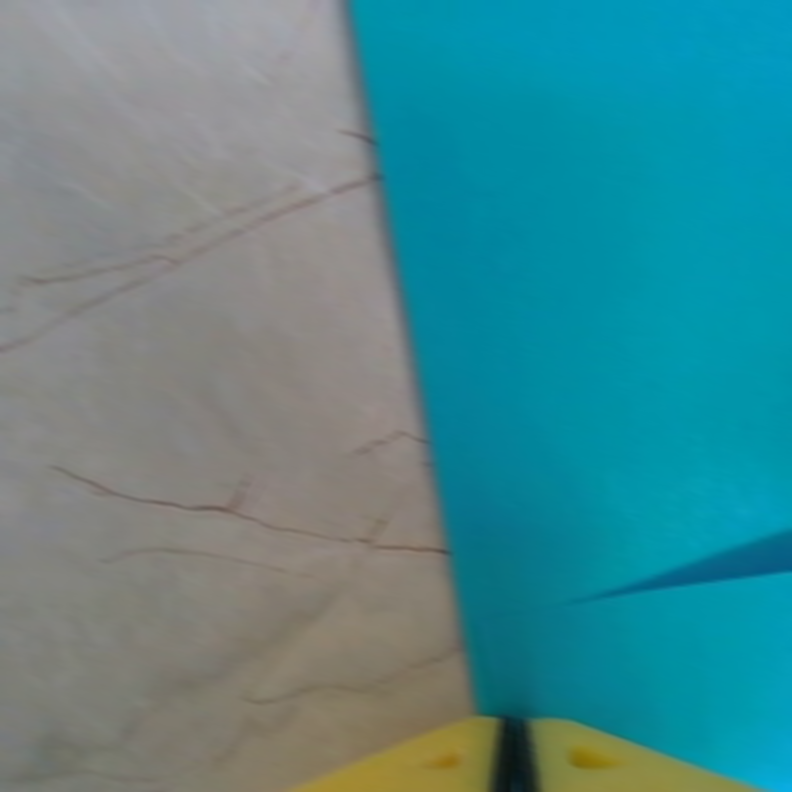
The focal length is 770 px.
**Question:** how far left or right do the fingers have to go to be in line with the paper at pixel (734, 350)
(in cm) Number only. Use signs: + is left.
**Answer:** -2.6

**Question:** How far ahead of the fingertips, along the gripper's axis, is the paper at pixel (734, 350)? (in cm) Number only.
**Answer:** 1.8

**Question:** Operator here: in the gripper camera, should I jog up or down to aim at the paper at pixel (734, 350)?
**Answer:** up

